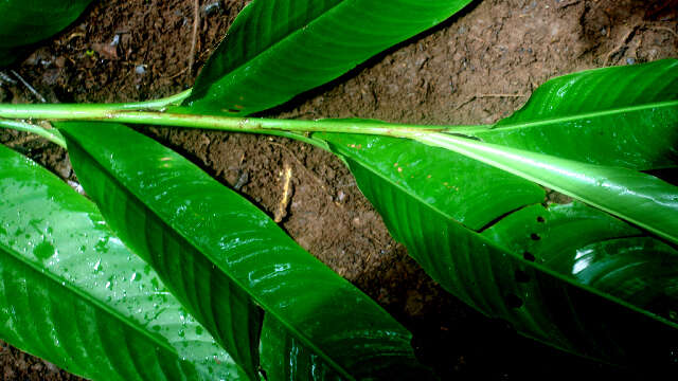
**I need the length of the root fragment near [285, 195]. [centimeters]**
close to 4.8 cm

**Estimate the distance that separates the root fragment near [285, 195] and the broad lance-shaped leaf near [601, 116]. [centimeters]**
My estimate is 23.9 cm.

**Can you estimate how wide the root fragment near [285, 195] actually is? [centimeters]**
About 0.6 cm.

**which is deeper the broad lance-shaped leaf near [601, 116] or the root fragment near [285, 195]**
It's the root fragment.

